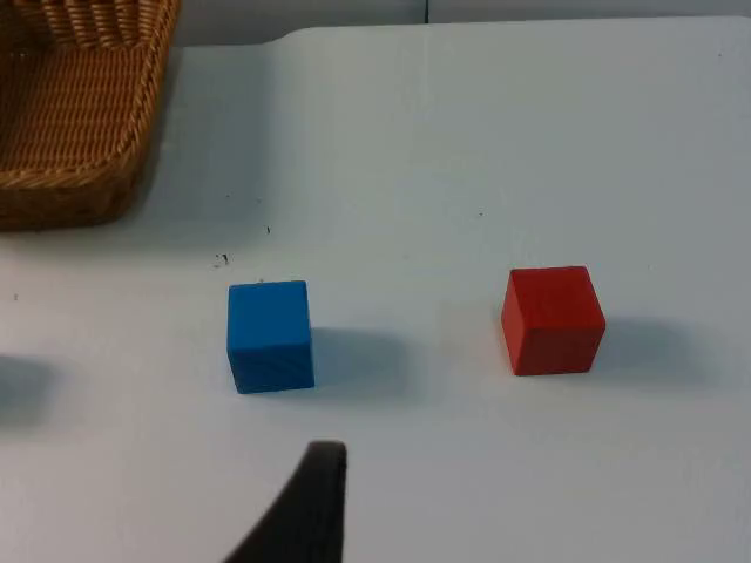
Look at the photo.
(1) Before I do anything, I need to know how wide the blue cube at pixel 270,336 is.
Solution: 1.9 inches, roughly.
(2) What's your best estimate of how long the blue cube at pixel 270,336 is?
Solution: 2.7 inches end to end.
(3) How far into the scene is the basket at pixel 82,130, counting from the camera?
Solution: The camera is 24.7 inches from the basket at pixel 82,130.
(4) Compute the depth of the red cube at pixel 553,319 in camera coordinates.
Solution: 16.7 inches.
